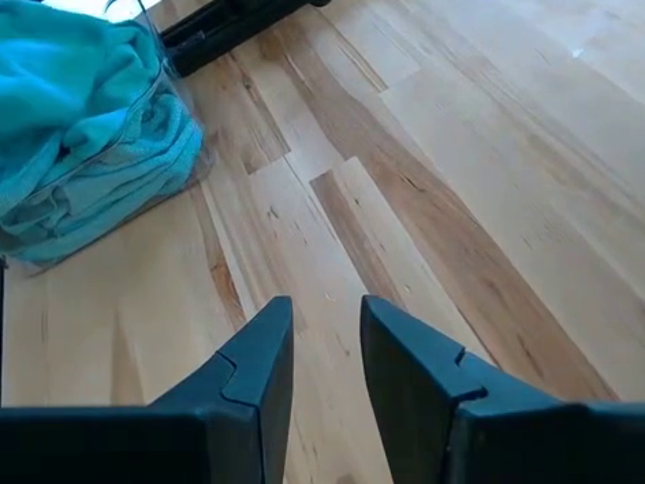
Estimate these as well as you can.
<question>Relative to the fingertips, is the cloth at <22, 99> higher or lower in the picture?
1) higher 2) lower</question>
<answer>1</answer>
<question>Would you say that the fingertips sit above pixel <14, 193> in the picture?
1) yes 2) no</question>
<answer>2</answer>
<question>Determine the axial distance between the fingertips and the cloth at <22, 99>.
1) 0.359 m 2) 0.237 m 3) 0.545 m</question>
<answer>2</answer>
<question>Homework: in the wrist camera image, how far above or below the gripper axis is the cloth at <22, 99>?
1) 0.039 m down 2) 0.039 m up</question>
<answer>2</answer>
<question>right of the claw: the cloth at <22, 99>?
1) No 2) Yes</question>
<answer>1</answer>
